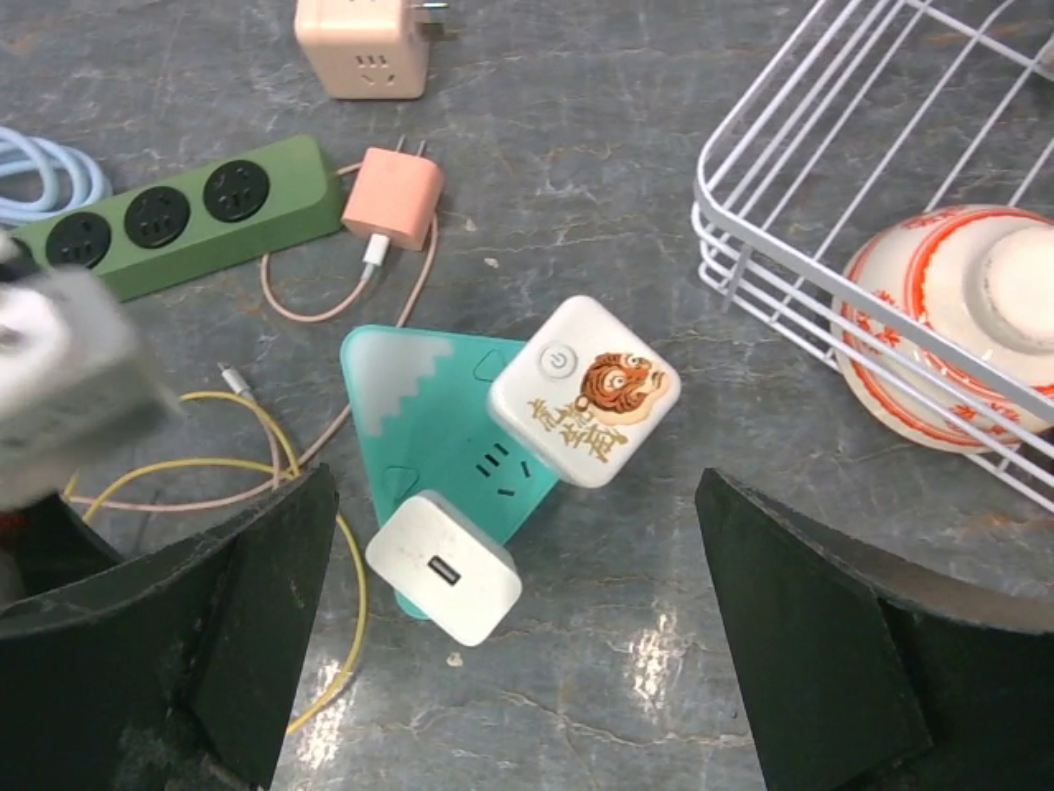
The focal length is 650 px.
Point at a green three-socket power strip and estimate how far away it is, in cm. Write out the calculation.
Location: (181, 215)
Opposite edges: (68, 265), (338, 177)
Size in the image = sqrt((338 - 68)**2 + (265 - 177)**2) = 284 px
Actual size ~ 14.9 cm
Distance = focal length * actual size / size in the image = 650 * 14.9 / 284 = 34.1 cm
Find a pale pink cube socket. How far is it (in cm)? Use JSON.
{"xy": [361, 42], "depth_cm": 33.0}
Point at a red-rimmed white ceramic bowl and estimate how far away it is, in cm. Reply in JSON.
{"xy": [964, 322], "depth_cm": 25.0}
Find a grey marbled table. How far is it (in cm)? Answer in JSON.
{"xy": [659, 99], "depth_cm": 36.4}
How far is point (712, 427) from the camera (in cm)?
32.0
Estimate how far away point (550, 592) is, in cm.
30.9
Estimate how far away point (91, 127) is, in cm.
39.3
